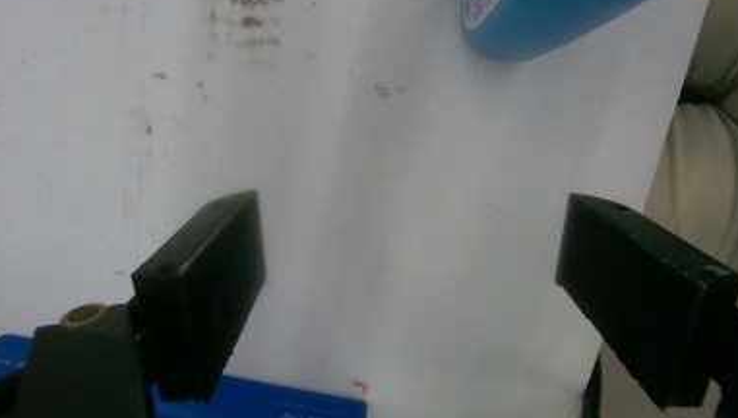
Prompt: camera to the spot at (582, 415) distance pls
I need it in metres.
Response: 0.277 m

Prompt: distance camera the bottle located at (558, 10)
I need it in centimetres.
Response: 13.4 cm

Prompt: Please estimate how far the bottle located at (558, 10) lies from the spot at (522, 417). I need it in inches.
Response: 9.9 in

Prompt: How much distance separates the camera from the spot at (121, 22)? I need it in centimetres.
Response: 23.0 cm

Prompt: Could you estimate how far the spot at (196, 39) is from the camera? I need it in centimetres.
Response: 23.0 cm

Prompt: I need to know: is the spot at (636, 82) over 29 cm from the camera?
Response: no

